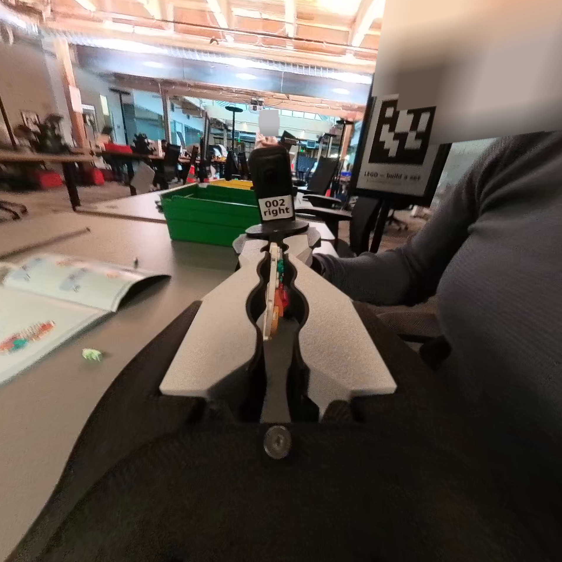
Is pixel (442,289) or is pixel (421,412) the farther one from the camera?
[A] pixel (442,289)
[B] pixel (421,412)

[A] pixel (442,289)

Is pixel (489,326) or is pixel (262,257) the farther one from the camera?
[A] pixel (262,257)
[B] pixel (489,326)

[B] pixel (489,326)

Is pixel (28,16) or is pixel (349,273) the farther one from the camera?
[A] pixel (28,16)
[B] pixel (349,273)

[A] pixel (28,16)

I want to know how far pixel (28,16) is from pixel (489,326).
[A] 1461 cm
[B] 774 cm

[B] 774 cm

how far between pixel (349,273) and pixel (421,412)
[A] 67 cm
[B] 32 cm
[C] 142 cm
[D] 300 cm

[B] 32 cm

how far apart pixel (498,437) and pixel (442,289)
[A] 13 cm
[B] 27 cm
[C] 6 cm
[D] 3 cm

[A] 13 cm

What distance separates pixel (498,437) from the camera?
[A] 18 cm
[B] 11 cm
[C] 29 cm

[A] 18 cm

